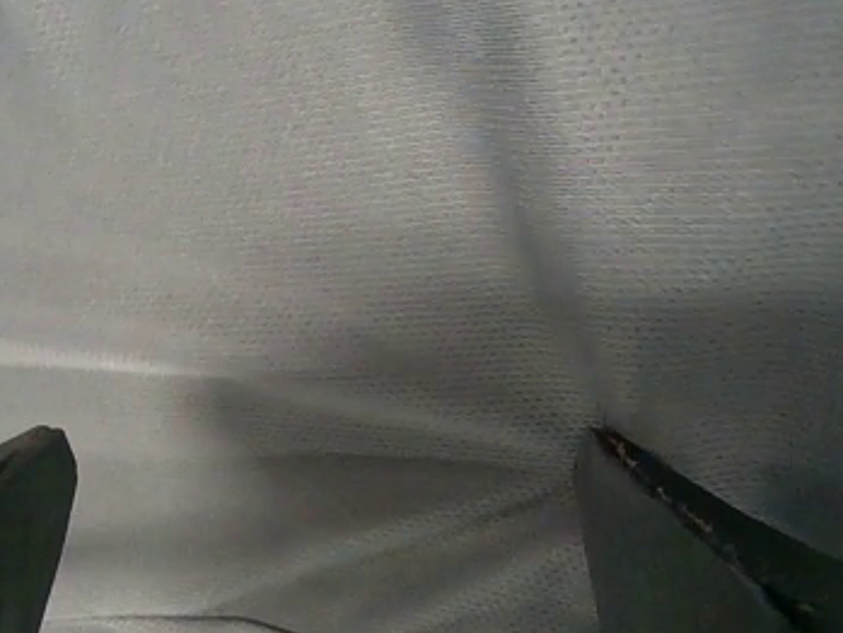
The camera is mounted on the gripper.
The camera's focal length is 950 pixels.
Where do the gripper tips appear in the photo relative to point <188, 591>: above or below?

above

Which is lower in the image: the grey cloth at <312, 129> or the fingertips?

the fingertips

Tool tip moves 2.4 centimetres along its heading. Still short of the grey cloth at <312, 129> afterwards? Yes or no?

yes

